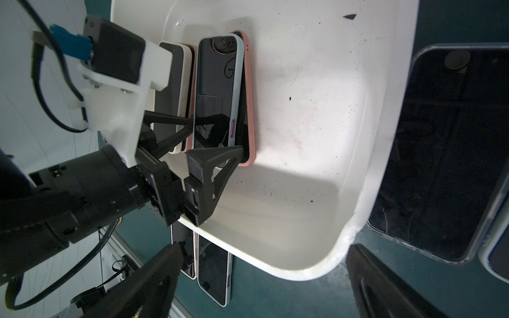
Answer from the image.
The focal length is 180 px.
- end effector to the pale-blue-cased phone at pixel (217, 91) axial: 0.164 metres.
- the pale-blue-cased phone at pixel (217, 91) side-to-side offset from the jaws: Left 0.052 metres.
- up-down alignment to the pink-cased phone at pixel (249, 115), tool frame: Up 0.032 metres.
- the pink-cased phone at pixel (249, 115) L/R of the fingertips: Left.
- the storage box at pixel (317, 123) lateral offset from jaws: Right 0.061 metres.
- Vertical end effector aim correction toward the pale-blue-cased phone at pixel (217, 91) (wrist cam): Up.
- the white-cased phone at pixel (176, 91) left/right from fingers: Left 0.121 metres.
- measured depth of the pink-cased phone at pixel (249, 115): 0.214 metres.
